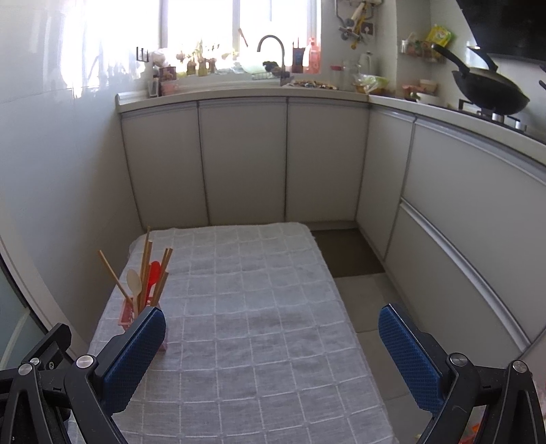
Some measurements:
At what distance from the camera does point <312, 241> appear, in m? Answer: 0.794 m
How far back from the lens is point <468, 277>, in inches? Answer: 21.5 in
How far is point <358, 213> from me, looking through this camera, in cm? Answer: 132.6 cm
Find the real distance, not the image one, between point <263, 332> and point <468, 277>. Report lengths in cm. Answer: 56.8 cm
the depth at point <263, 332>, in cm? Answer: 50.3 cm
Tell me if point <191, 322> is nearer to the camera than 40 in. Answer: yes
